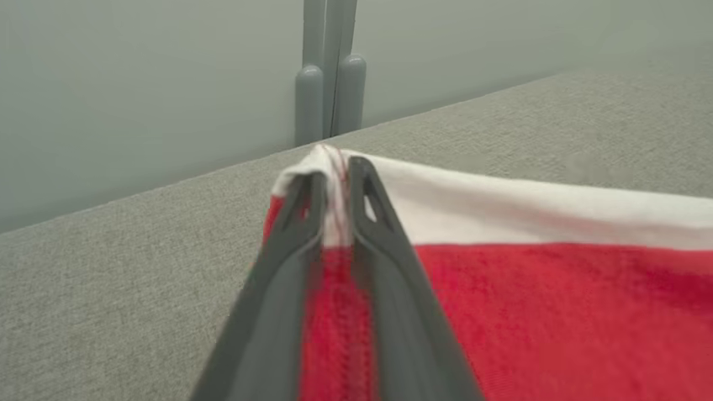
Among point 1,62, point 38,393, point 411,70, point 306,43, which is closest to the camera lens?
point 38,393

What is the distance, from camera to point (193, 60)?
1.401ft

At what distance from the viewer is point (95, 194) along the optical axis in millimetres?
482

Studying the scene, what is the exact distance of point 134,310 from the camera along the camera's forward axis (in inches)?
6.20

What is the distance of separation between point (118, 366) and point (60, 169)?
0.400 m

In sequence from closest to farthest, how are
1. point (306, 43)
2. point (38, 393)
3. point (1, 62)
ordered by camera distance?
point (38, 393) → point (1, 62) → point (306, 43)

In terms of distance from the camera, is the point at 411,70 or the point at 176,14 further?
the point at 411,70

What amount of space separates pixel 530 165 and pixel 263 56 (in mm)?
337

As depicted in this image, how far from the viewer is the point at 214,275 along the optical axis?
173 millimetres

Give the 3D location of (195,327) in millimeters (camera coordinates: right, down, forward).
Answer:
(-60, 47, 156)

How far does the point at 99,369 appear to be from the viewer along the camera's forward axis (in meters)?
0.140

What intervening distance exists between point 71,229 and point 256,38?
330 millimetres

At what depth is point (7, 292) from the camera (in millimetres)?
157

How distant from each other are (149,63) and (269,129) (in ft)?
0.600

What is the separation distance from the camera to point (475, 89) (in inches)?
27.47

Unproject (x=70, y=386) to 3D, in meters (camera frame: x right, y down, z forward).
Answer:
(-0.095, 0.062, 0.135)

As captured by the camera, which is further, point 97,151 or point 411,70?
point 411,70

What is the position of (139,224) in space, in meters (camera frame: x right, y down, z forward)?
(-0.103, 0.012, 0.191)

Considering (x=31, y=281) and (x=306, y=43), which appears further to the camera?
(x=306, y=43)

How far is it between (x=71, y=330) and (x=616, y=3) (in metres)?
0.857

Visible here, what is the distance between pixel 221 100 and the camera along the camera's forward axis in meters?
0.479

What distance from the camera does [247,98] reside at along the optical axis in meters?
0.498

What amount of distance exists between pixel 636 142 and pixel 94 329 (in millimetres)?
325
